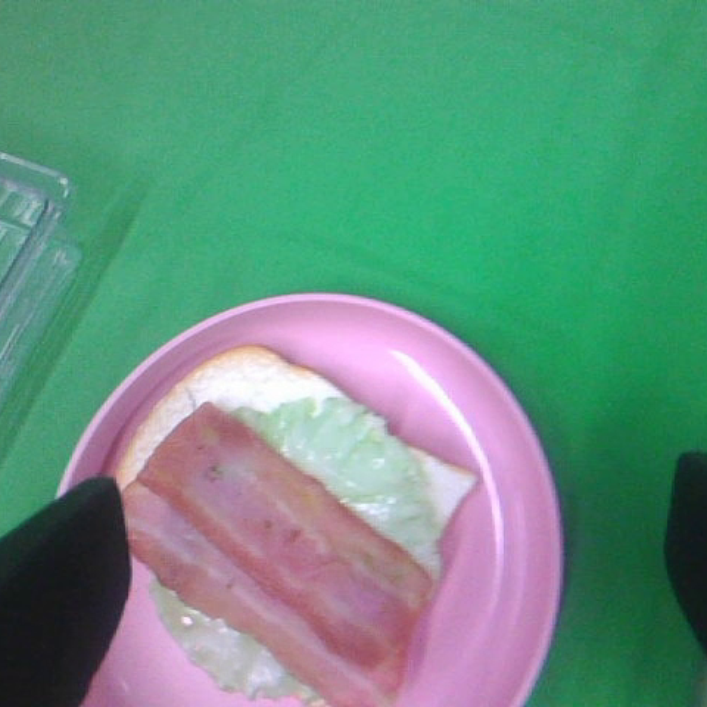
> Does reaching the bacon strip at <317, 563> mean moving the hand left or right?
left
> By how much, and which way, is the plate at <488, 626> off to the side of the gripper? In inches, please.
right: 1.8 inches
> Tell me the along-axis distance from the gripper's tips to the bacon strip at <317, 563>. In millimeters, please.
139 millimeters
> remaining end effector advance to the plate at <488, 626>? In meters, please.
0.140 meters
